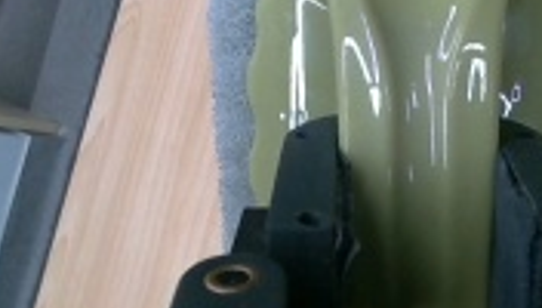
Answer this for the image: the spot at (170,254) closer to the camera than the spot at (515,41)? no
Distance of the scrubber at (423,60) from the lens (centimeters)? 8.8
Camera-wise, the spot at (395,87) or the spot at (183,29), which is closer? spot at (395,87)
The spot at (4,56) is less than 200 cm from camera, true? yes
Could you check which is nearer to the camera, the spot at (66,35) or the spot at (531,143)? spot at (531,143)
